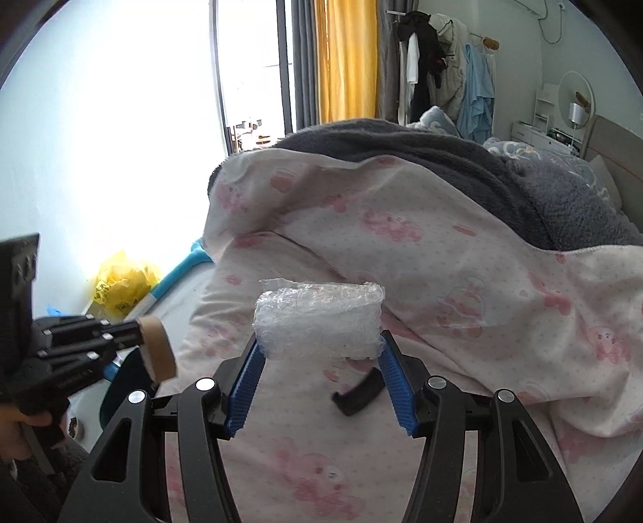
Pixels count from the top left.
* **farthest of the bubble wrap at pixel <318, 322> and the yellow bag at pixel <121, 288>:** the yellow bag
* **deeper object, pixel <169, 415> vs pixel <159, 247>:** pixel <159, 247>
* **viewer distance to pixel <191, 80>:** 123 centimeters
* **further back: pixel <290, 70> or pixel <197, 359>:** pixel <290, 70>
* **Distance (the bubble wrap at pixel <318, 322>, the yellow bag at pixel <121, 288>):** 102 centimeters
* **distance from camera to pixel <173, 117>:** 118 centimeters
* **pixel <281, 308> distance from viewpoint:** 11 centimeters
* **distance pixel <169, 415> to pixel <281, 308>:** 7 centimeters
